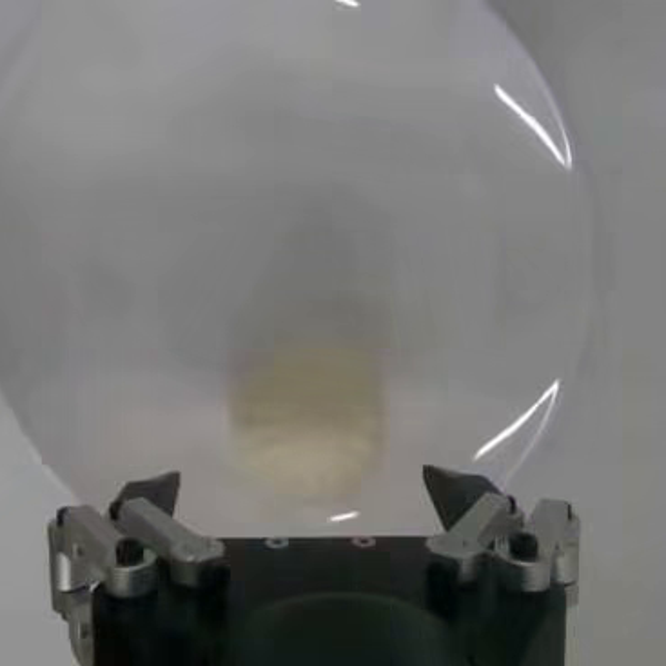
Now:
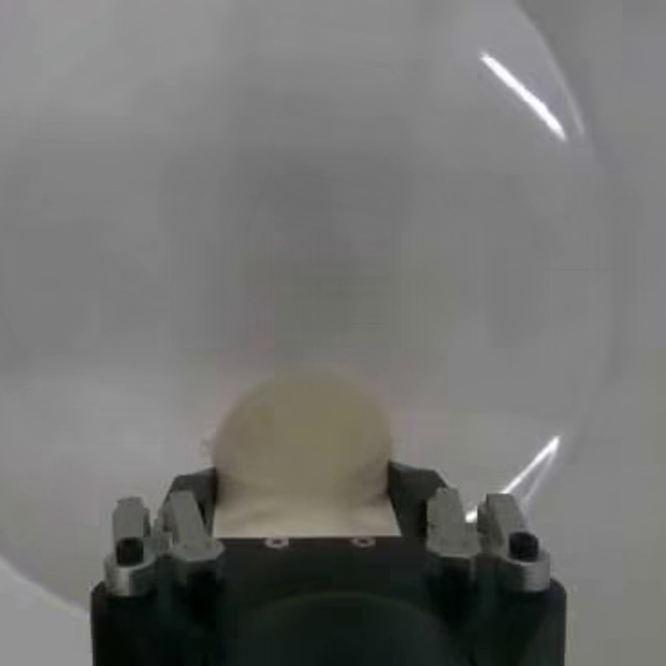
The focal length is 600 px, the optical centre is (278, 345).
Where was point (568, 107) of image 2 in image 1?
[558, 128]
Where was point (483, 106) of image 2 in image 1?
[487, 126]
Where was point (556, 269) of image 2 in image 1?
[544, 269]
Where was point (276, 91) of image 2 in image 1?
[313, 104]
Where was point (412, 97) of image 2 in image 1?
[427, 115]
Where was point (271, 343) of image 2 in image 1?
[298, 321]
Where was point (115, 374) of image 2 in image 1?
[163, 341]
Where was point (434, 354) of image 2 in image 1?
[437, 338]
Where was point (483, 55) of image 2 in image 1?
[489, 83]
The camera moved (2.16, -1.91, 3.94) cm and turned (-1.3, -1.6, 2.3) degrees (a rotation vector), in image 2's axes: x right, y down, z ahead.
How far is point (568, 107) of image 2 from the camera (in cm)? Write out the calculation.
Same point in image 1: (558, 128)
Lens distortion: small
Without the rotation = (558, 128) rotated by (1.3, 1.6, -2.3) degrees = (572, 98)
Shift in y = 98 − 107 = -9 px, too small to triangulate
Depth ≈ 26.6 cm
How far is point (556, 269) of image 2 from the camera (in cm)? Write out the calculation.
Same point in image 1: (544, 269)
Lens distortion: small
Without the rotation = (544, 269) rotated by (1.3, 1.6, -2.3) degrees = (562, 243)
Shift in y = 243 − 269 = -26 px
Pixels from centre = 243 − 345 = -102 px
Depth = (focal length × move down − pixels from centre × move ahead) ÷ shift = (600 × (-1.91) − (-102) × 3.94) ÷ (-26) = (-1146 − (-401.88)) ÷ (-26) = -744.12 ÷ (-26) = 28.6 cm
